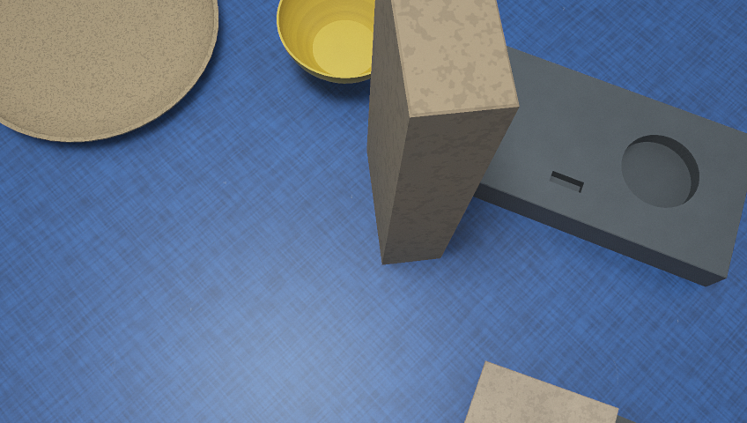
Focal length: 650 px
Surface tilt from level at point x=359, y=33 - 0°
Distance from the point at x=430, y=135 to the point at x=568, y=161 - 19.5 cm
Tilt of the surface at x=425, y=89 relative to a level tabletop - 0°
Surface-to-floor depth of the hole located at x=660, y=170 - 1.0 cm
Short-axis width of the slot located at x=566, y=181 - 0.7 cm
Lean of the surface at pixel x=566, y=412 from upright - 74°
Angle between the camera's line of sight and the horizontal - 71°
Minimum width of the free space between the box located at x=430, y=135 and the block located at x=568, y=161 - 1.0 cm
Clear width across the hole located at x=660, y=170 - 4.7 cm
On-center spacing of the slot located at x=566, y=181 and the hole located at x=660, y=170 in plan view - 5.8 cm
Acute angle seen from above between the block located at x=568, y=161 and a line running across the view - 22°
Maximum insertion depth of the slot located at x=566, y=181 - 0.7 cm
